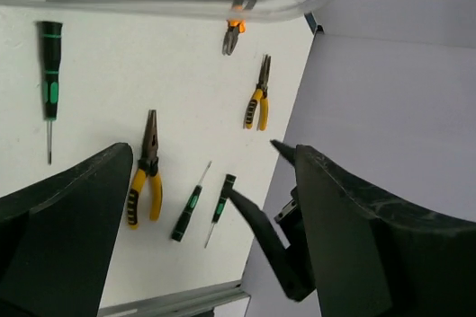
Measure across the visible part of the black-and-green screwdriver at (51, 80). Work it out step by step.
Actual size: about 14.3 cm
Edge pixels: (51, 22), (51, 160)
Size in the image = 160 - 22 = 138 px
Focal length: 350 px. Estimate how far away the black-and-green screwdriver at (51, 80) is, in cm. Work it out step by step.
Distance = focal length * actual size / size in the image = 350 * 14.3 / 138 = 36.3 cm
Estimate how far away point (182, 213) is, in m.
0.591
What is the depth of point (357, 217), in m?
0.078
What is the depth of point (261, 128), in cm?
77.1
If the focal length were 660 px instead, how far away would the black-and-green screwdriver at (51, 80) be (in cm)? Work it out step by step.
Distance = focal length * actual size / size in the image = 660 * 14.3 / 138 = 68.4 cm
